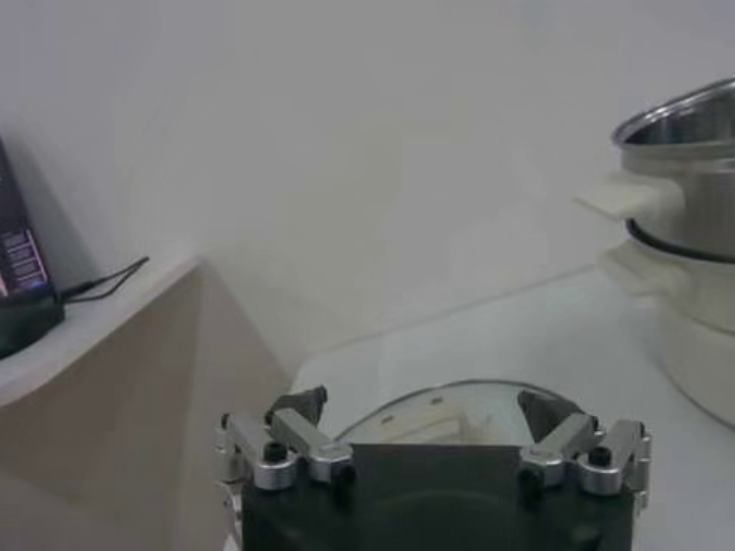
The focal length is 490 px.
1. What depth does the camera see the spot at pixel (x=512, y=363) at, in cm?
Looks like 53.5 cm.
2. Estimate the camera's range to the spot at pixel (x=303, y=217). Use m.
About 0.692 m from the camera.
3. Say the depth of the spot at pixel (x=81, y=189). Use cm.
Approximately 71.2 cm.
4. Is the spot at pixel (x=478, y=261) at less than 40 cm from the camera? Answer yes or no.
no
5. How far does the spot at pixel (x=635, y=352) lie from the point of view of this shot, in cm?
Approximately 47.1 cm.
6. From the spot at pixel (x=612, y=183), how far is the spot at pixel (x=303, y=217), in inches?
The distance is about 17.4 in.
